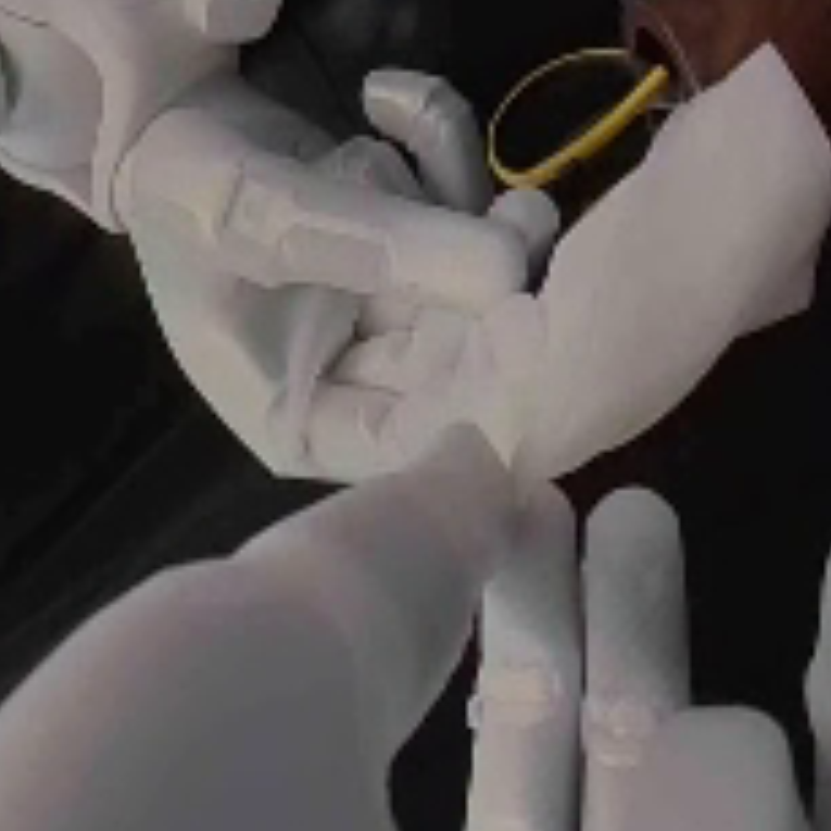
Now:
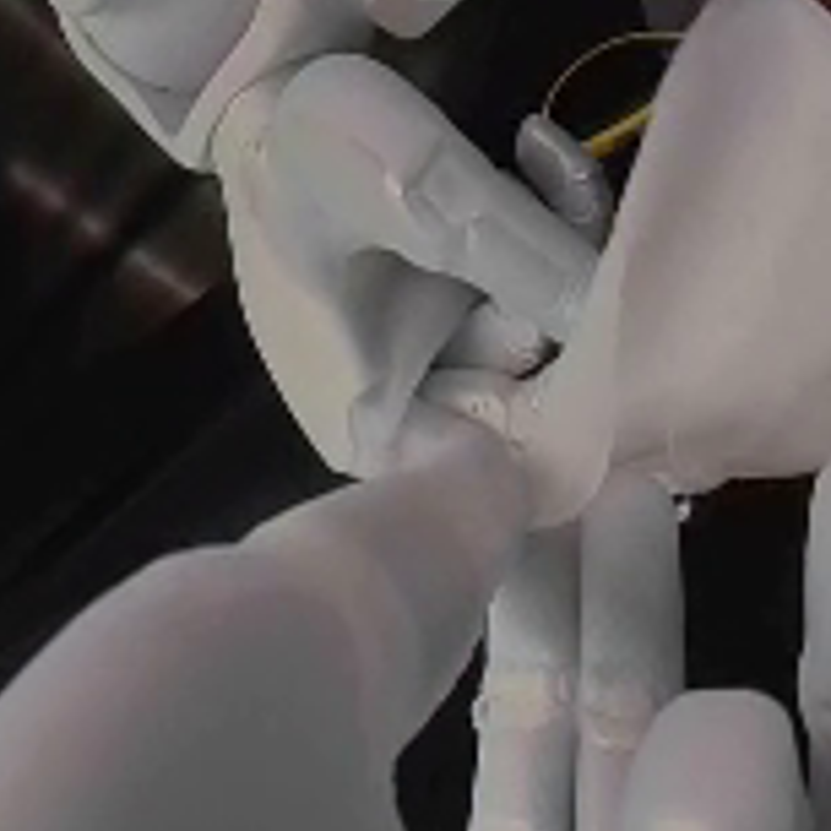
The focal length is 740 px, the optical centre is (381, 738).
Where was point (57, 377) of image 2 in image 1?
[45, 358]
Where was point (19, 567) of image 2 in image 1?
[20, 545]
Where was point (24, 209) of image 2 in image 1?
[1, 197]
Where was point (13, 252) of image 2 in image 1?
out of view
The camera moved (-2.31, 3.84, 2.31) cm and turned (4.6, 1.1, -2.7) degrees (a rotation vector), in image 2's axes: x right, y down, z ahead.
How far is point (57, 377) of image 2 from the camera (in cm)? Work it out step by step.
Same point in image 1: (45, 358)
Lens distortion: too large to triangulate
Depth ≈ 119.7 cm
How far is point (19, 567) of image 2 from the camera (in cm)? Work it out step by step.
Same point in image 1: (20, 545)
Lens distortion: too large to triangulate
Depth ≈ 143.1 cm
